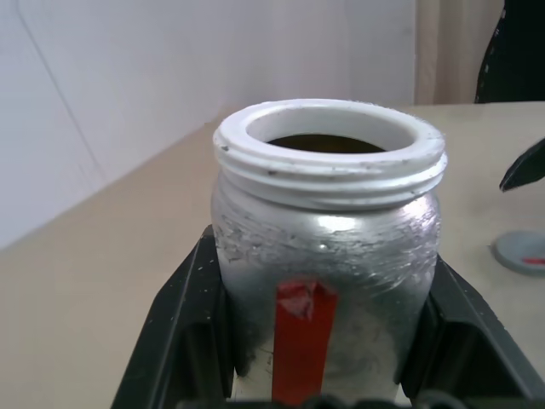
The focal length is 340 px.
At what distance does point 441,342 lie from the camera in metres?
0.06

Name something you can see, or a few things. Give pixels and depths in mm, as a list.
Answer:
- jar [328,256]: 54 mm

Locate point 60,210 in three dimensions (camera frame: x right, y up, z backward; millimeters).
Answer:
(-360, -9, -565)

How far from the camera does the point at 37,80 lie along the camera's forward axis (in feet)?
1.67

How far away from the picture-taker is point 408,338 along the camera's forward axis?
64mm

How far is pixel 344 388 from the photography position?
0.06 meters

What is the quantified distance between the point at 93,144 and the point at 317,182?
643 millimetres

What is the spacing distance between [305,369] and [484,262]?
277mm

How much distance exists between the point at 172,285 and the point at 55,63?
61.7 centimetres

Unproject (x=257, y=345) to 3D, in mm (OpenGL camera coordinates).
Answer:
(-3, -27, -64)

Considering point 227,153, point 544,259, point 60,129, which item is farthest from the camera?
point 60,129

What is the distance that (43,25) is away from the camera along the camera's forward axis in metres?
0.51

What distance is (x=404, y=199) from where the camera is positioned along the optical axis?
5.3 cm

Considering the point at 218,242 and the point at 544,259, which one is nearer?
the point at 218,242

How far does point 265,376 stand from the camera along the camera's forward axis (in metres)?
0.07

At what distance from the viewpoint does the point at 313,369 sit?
0.203 ft

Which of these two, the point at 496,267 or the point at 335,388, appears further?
the point at 496,267

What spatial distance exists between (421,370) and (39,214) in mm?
620
